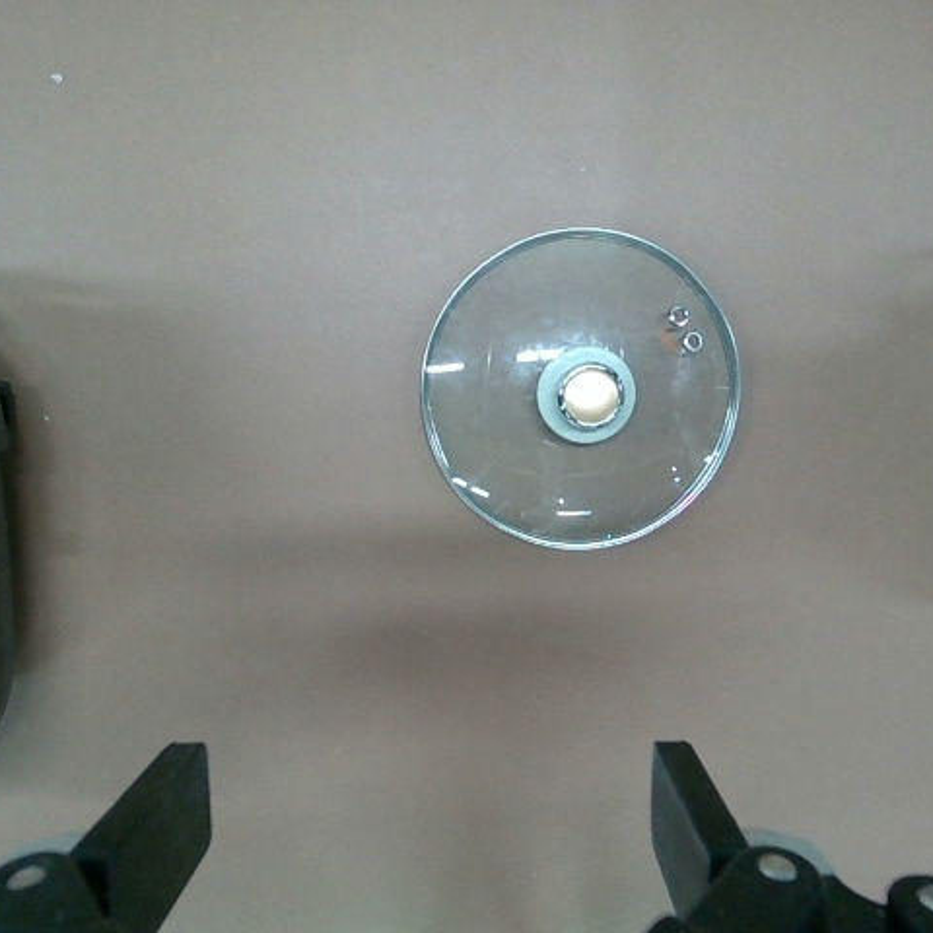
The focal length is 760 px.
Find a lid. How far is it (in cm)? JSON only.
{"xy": [580, 368], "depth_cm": 51.6}
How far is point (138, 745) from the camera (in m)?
0.612
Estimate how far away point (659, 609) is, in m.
0.595
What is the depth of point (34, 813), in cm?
62.1
